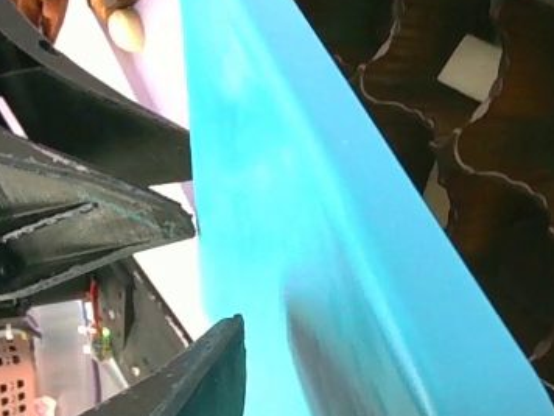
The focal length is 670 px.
Prompt: From the camera, how far is the surface at (3, 10)?
Response: 28.1 centimeters

Prompt: I'd like the distance from the camera to the surface at (422, 298).
Response: 7.9 centimeters

Prompt: Which lies at the greater depth: the surface at (145, 158) or the surface at (383, 337)?
Response: The surface at (145, 158)

Prompt: Give me the depth of the surface at (553, 106).
Response: 17.1 centimeters

Prompt: Let me know the depth of the surface at (427, 103).
Response: 19.6 centimeters

Prompt: How far is the surface at (413, 396) from where the picture was taken?
Response: 7.1 centimeters

